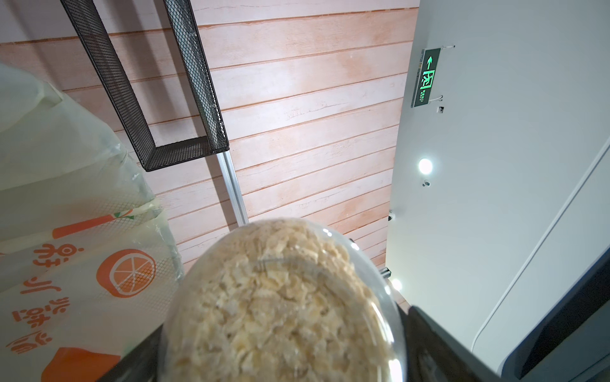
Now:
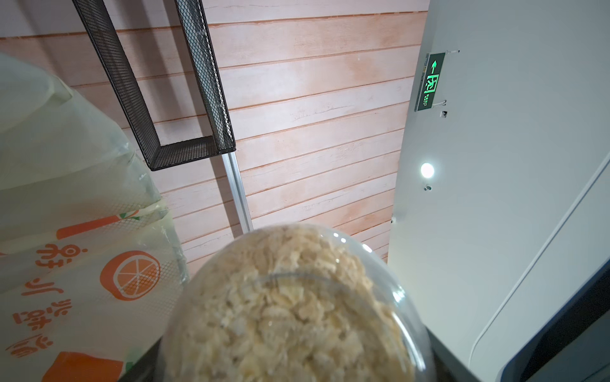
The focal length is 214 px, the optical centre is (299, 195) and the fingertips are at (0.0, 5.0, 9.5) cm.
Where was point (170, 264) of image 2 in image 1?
[165, 261]
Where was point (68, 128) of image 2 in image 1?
[58, 130]
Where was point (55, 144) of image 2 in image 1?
[47, 146]
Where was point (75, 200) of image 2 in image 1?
[69, 200]
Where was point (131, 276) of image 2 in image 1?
[127, 274]
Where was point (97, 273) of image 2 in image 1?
[94, 271]
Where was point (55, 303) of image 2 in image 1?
[53, 301]
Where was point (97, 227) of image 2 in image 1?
[92, 226]
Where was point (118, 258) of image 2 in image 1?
[114, 256]
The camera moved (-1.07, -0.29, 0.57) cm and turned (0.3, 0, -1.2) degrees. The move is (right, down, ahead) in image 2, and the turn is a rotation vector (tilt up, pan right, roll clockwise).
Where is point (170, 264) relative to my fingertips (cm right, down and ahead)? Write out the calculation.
Match in image 1: (165, 261)
Lens distortion: small
Corrected for the turn = (165, 261) rotated by (-0.3, 0, 1.2) degrees = (163, 259)
Disparity in x = 163 - 170 = -7 px, too small to triangulate
Depth by eye ≈ 24.0 cm
Right of the camera ≈ -14.5 cm
Down from the camera ≈ 7.2 cm
From the fingertips = (right, down, depth) - fingertips = (-14.5, 7.2, 24.0) - (0.0, 5.0, 9.5) = (-14.5, 2.2, 14.5) cm
Between the fingers? no
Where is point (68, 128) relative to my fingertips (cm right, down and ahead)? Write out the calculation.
Match in image 1: (58, 130)
Lens distortion: small
Corrected for the turn = (58, 130) rotated by (-0.3, 0, 1.2) degrees = (60, 126)
Disparity in x = 60 - 68 = -8 px, too small to triangulate
Depth by eye ≈ 13.4 cm
Right of the camera ≈ -14.6 cm
Down from the camera ≈ -3.9 cm
From the fingertips = (right, down, depth) - fingertips = (-14.6, -3.9, 13.4) - (0.0, 5.0, 9.5) = (-14.6, -8.9, 3.9) cm
Between the fingers? no
